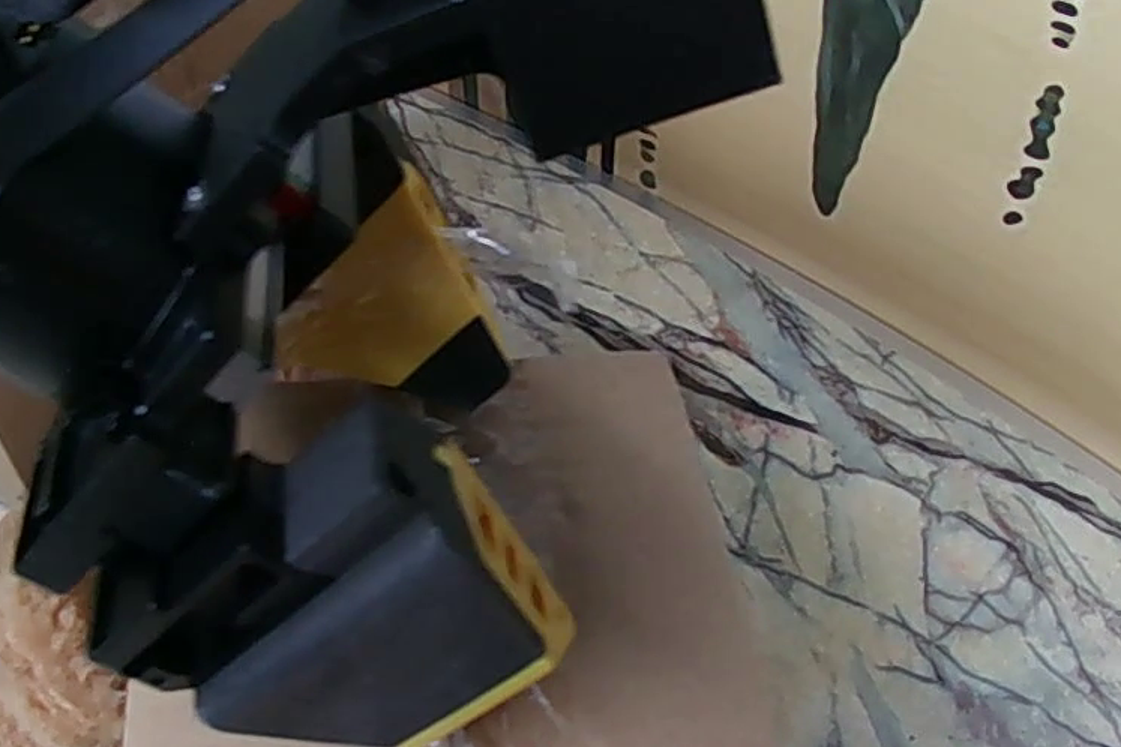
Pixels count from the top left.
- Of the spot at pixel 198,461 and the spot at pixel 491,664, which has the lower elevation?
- It's the spot at pixel 491,664.
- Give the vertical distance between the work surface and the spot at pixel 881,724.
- Its height is 0 millimeters.
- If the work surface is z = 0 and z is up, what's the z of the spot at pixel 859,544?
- Its height is 0 millimeters.
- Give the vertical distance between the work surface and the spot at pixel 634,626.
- It's 169 millimeters up.
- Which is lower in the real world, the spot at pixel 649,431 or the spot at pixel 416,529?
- The spot at pixel 649,431 is lower.
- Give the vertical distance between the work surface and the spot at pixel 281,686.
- It's 211 millimeters up.
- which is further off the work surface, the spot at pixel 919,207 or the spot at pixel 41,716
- It's the spot at pixel 41,716.
